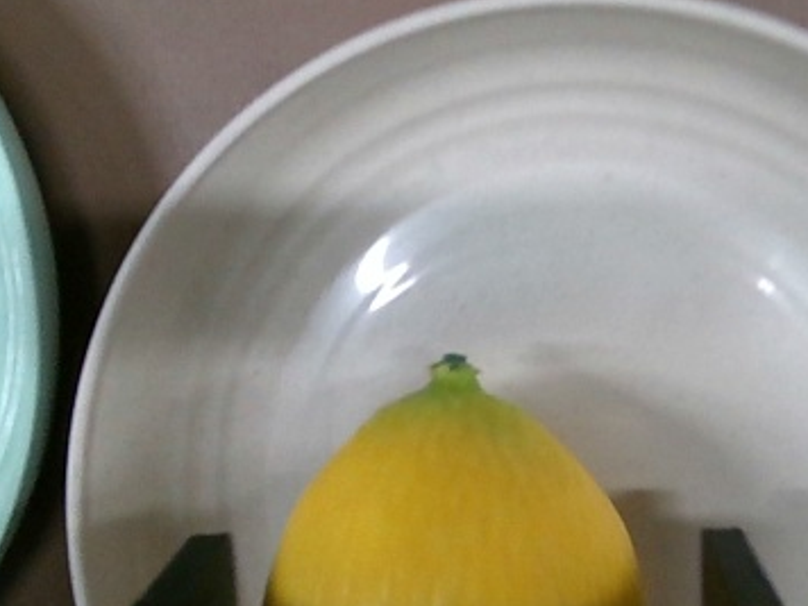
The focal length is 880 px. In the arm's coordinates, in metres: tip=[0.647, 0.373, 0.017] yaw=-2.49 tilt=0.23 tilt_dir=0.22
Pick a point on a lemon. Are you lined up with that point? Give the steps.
Lemon: pixel (457, 570)
Spot straight below the gripper: (469, 550)
Gap right in the picture ≈ 0.009 m
Gap up in the picture ≈ 0.013 m, after correcting for the viewing angle (in raw pixels, the point is below the landing spot)
Picture right, in the arm's axes = (cos(yaw), sin(yaw)) = (cos(-2.49), sin(-2.49)) = (-0.795, -0.606)
Picture up, in the arm's axes = (-sin(yaw), cos(yaw)) = (0.606, -0.795)
Move = gap right × picture right + gap up × picture up = 0.009 × (-0.795, -0.606) + 0.013 × (0.606, -0.795) = (0.001, -0.016) m
Goal = tip + move = (0.647, 0.373) + (0.001, -0.016) = (0.648, 0.357) m
Length of the move = √(0.001² + (-0.016)²) = 0.016 m
Lined up (within 0.02 m)? 0.016 < 0.02, so yes
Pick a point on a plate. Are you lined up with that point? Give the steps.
Plate: pixel (704, 205)
Spot straight below the gripper: (469, 550)
Gap right in the picture ≈ 0.044 m
Gap up in the picture ≈ 0.064 m
Picture right, in the arm's axes = (cos(yaw), sin(yaw)) = (cos(-2.49), sin(-2.49)) = (-0.795, -0.606)
Picture up, in the arm's axes = (-sin(yaw), cos(yaw)) = (0.606, -0.795)
Move = gap right × picture right + gap up × picture up = 0.044 × (-0.795, -0.606) + 0.064 × (0.606, -0.795) = (0.004, -0.078) m
Goal = tip + move = (0.647, 0.373) + (0.004, -0.078) = (0.651, 0.295) m
Length of the move = √(0.004² + (-0.078)²) = 0.078 m
Lined up (within 0.02 m)? 0.078 ≥ 0.02, so no
